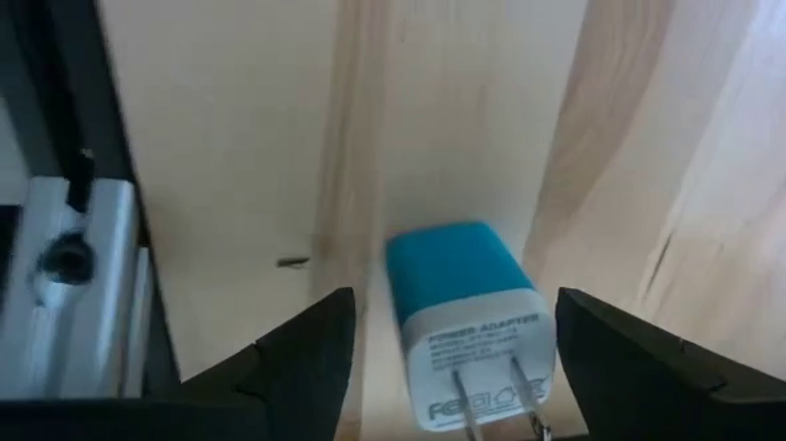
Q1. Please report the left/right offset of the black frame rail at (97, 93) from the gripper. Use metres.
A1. 0.074 metres left

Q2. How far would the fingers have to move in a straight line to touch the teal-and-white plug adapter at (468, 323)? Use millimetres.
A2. about 24 millimetres

